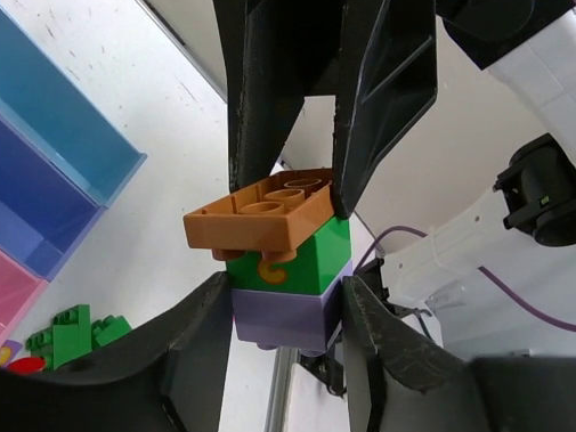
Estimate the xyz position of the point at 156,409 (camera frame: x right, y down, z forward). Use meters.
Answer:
(-0.022, 0.033, 0.074)

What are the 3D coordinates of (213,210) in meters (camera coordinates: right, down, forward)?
(-0.021, -0.002, 0.130)

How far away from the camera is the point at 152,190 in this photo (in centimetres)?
49.2

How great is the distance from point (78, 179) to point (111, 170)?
1.39 inches

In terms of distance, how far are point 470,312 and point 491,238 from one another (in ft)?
2.800

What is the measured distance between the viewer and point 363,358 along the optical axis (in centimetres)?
8.6

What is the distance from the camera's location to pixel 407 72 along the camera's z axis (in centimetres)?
17.5

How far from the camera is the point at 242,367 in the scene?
50.5cm

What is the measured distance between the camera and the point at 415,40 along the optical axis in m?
0.165

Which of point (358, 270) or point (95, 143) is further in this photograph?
point (358, 270)

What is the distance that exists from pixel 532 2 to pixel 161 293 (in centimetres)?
38.4

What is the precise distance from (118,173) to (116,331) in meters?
0.132

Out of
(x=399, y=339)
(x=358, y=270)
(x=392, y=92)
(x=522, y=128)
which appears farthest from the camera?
(x=522, y=128)

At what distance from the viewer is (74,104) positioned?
14.67 inches

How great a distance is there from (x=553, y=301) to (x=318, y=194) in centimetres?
124.2

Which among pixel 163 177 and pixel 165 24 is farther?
pixel 165 24

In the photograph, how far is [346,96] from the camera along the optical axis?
13.7 cm

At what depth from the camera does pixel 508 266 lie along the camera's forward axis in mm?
1064

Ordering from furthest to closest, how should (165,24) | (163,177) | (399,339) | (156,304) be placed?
1. (165,24)
2. (163,177)
3. (156,304)
4. (399,339)

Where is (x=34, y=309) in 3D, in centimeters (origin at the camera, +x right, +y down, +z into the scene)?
(-19.3, 7.2, 34.3)

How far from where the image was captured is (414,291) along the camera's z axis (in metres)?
0.550

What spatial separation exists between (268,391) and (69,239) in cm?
31.3

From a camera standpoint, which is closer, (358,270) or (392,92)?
(392,92)
